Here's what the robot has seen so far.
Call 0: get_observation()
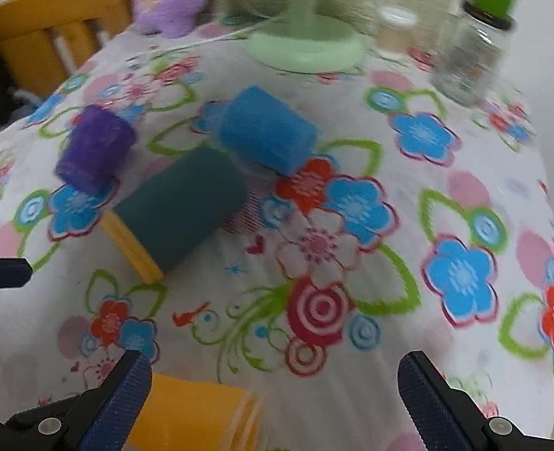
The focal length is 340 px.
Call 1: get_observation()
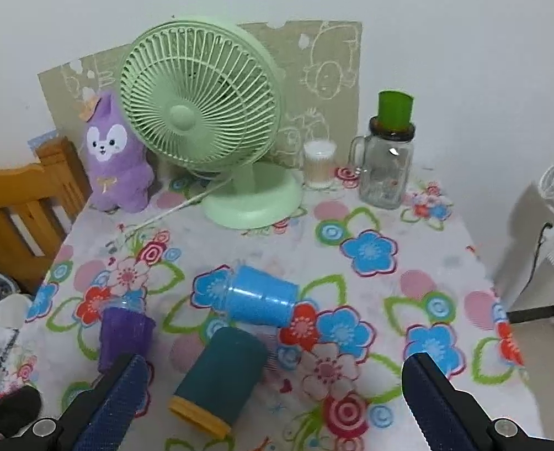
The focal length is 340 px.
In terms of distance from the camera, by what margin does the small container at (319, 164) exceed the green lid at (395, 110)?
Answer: approx. 12.0 centimetres
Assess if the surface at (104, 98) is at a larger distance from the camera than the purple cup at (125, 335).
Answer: yes
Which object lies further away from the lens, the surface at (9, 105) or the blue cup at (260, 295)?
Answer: the surface at (9, 105)
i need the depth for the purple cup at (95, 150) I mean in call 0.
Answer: approx. 28.1 centimetres
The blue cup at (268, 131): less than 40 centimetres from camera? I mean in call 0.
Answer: yes
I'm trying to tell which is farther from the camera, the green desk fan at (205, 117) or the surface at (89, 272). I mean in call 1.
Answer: the surface at (89, 272)
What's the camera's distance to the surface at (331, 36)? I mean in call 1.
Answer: approx. 50.3 centimetres
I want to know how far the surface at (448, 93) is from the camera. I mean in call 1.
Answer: approx. 55.4 centimetres
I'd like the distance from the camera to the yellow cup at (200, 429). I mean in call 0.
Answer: approx. 14.7 centimetres
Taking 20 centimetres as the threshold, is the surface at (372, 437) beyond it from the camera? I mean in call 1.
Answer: yes
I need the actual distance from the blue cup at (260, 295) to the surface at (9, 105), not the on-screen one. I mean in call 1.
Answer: approx. 67.8 centimetres
